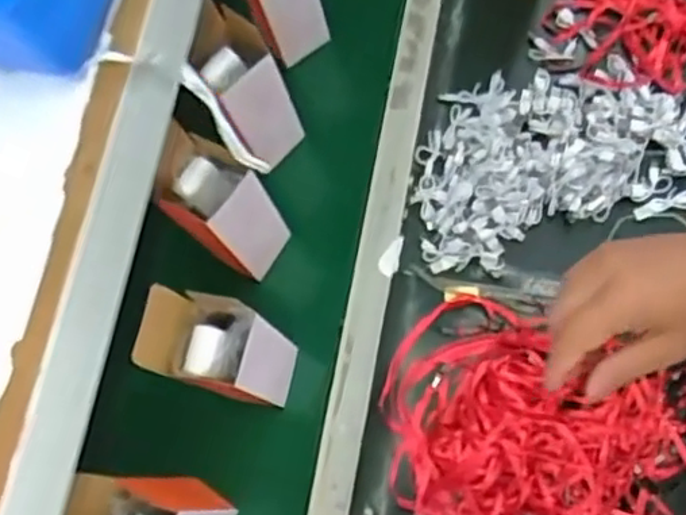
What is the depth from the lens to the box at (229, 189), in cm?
74.0
